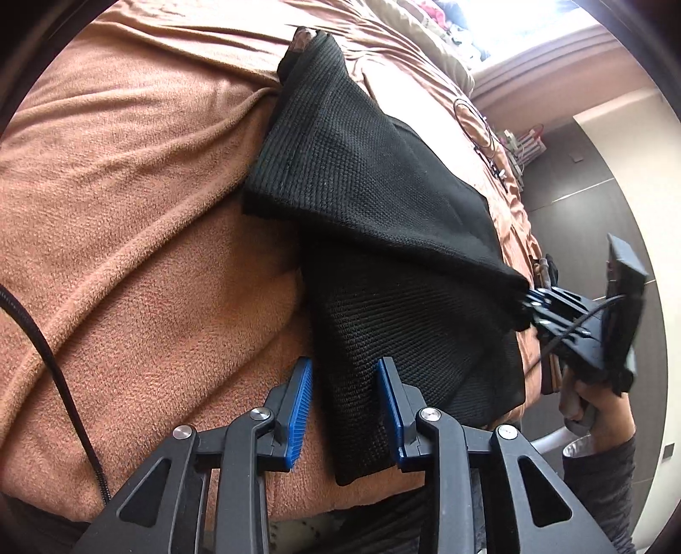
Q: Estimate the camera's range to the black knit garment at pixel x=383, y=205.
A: about 13.5cm
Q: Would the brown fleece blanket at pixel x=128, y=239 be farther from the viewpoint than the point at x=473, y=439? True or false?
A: true
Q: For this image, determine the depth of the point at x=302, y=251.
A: about 13.2cm
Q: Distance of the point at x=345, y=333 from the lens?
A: about 11.4cm
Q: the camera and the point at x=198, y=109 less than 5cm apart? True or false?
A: false
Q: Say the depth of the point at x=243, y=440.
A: about 6.3cm
